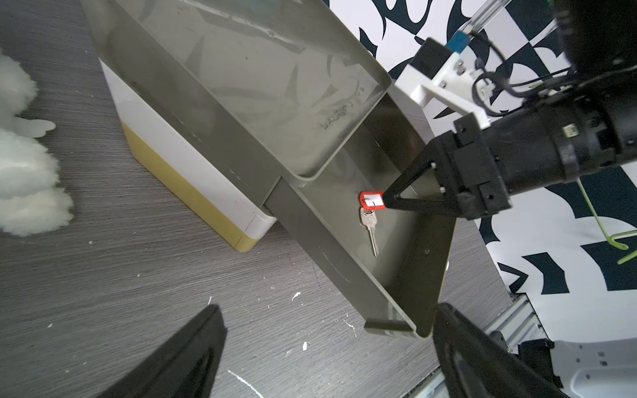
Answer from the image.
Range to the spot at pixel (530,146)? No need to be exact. 15 cm.
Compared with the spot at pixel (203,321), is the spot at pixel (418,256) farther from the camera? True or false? True.
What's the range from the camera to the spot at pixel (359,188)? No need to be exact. 26 cm.
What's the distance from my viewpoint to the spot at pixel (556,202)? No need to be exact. 57 cm.
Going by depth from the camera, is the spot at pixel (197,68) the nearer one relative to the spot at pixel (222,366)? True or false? True.
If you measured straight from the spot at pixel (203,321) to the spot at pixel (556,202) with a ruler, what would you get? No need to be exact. 81 cm.
